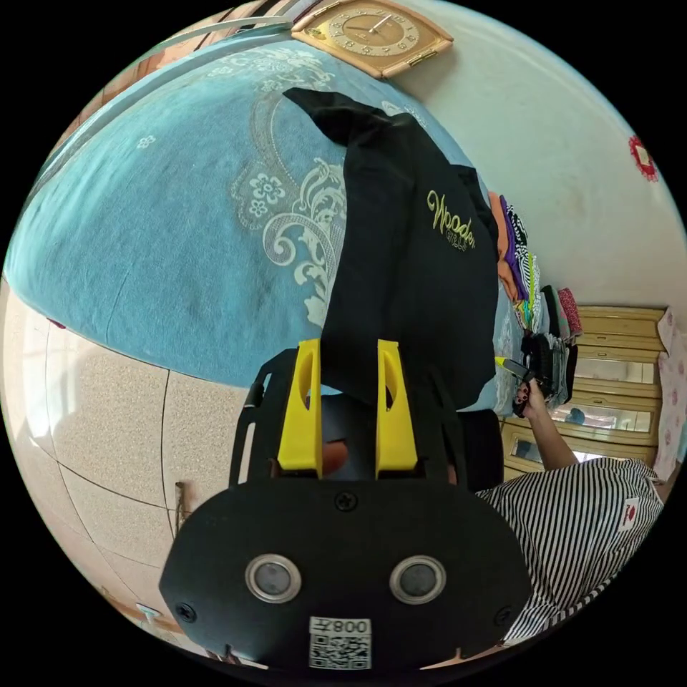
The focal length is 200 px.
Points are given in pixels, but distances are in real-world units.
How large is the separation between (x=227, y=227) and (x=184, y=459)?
825mm

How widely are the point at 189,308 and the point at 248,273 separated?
6.3 cm

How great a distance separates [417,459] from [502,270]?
35.16 inches

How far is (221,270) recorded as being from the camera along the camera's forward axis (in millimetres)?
152

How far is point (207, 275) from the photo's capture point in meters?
0.145

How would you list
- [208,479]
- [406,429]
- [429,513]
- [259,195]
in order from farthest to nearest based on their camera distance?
[208,479], [259,195], [406,429], [429,513]

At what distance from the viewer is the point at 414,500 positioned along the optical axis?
46mm

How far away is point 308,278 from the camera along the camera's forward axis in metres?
0.203

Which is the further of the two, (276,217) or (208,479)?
(208,479)

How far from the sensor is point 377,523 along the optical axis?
0.042 m

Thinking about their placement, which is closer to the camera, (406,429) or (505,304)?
(406,429)

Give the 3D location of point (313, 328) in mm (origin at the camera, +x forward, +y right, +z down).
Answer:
(209, -35, -23)

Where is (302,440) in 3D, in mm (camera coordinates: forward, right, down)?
(69, -16, 33)

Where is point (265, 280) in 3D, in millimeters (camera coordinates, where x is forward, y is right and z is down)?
(177, -78, -67)

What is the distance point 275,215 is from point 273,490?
22.8 cm

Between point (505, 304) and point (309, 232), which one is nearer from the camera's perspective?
point (309, 232)

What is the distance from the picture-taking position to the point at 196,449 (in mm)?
575

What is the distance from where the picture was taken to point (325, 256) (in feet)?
0.699

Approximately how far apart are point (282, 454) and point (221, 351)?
139 mm

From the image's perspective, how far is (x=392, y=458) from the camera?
0.064m

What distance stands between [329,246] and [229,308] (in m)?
0.131

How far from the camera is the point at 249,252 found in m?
0.165

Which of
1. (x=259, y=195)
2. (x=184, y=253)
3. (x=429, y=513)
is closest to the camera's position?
(x=429, y=513)
